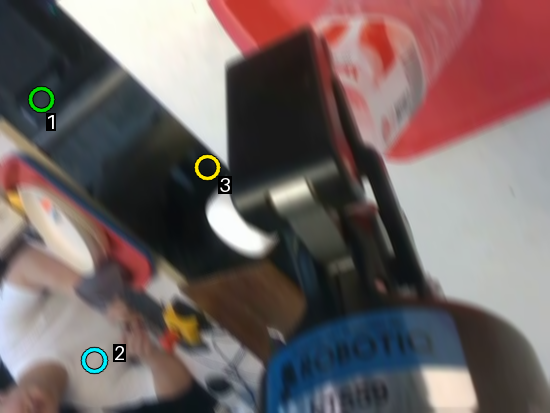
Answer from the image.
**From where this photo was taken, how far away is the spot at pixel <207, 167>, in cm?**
176cm

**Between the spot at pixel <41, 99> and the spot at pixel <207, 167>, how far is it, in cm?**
49cm

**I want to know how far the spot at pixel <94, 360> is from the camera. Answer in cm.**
174cm

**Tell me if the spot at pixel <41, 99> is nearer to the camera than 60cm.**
no

